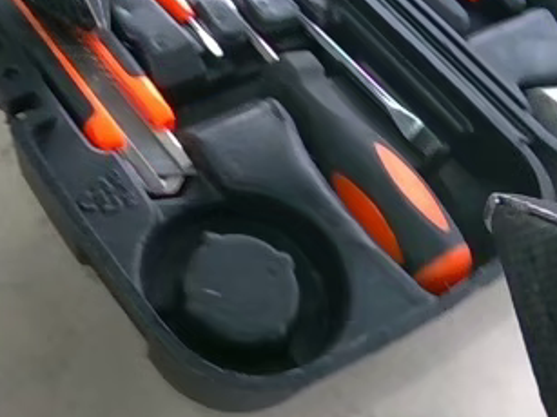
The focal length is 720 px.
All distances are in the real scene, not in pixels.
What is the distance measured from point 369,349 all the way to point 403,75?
0.355ft

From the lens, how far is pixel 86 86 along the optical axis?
0.23 meters

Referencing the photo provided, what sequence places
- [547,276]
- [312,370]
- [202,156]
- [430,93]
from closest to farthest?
[547,276] < [312,370] < [202,156] < [430,93]

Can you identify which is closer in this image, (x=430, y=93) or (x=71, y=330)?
(x=71, y=330)

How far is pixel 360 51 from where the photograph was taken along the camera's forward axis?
26.9 cm

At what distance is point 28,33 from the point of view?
229 millimetres

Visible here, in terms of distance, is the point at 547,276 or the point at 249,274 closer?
the point at 547,276

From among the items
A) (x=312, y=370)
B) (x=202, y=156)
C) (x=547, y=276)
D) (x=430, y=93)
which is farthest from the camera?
(x=430, y=93)

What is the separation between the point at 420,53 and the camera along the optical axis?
0.26 m

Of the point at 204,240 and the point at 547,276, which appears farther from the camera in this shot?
the point at 204,240

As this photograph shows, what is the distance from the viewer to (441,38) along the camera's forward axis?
0.26 meters

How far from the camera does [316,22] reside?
0.879 feet

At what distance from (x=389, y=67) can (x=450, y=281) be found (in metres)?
0.08

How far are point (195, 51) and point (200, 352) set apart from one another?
0.10m

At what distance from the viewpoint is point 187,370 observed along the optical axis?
0.604ft

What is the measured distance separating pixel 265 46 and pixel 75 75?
6.9 centimetres

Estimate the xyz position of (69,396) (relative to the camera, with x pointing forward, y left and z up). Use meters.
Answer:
(0.195, 0.057, -0.052)

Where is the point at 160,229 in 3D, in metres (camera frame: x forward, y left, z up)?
(0.205, 0.034, -0.006)

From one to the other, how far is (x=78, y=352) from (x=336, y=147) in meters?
0.10

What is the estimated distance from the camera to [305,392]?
215 millimetres

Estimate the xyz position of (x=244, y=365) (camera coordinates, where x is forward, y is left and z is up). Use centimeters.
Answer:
(19.7, 1.0, -4.2)

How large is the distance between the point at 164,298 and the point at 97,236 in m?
0.03

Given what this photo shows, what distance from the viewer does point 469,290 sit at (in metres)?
0.22
